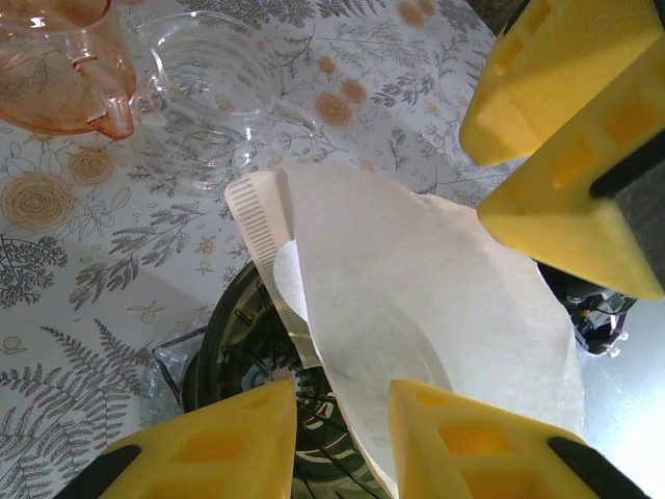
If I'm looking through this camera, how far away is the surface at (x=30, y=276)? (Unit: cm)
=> ~24.9 cm
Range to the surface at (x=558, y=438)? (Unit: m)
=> ~0.063 m
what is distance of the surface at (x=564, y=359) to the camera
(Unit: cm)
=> ~12.4 cm
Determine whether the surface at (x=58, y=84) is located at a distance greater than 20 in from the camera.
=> nope
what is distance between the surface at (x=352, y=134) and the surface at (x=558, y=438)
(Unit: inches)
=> ~14.6 in
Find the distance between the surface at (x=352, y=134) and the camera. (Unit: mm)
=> ~403 mm
